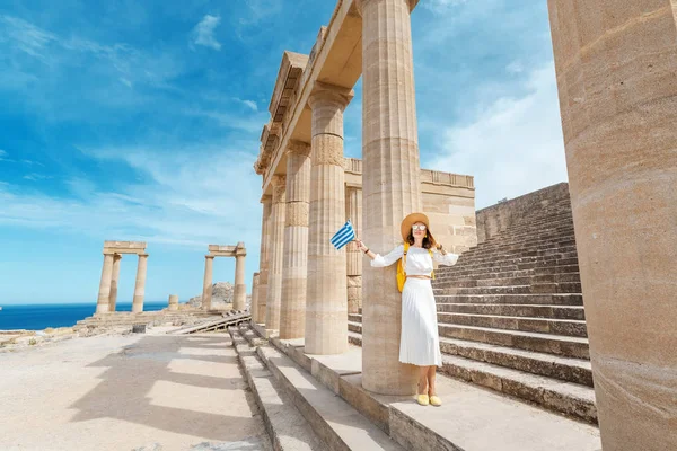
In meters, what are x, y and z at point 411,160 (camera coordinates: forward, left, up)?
(4.71, -1.04, 0.92)

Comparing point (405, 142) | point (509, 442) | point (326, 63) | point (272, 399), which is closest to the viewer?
point (509, 442)

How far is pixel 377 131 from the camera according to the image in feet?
15.8

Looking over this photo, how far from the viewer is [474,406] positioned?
11.1ft

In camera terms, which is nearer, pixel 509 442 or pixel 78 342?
pixel 509 442

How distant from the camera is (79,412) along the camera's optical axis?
5.70 m

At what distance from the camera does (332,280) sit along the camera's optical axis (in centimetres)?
763

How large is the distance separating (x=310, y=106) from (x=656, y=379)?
8.80 metres

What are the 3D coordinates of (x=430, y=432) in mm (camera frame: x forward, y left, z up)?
(2840, -789, -1777)

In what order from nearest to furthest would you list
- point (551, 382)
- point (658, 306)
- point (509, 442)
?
point (658, 306) → point (509, 442) → point (551, 382)

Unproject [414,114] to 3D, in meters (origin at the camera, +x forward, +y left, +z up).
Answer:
(4.97, -1.14, 1.67)

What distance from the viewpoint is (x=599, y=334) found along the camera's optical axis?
169 cm

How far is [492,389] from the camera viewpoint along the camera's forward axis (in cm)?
402

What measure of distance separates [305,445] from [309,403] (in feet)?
2.36

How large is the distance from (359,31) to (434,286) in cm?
725

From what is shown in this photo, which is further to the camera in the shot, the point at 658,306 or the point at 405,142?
the point at 405,142

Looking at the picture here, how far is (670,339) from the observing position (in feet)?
4.57

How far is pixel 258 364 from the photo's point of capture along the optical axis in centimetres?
845

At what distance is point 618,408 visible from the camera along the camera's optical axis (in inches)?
62.2

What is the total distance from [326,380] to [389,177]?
353 centimetres

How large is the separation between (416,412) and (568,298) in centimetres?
365

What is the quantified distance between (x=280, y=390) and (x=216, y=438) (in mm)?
1693
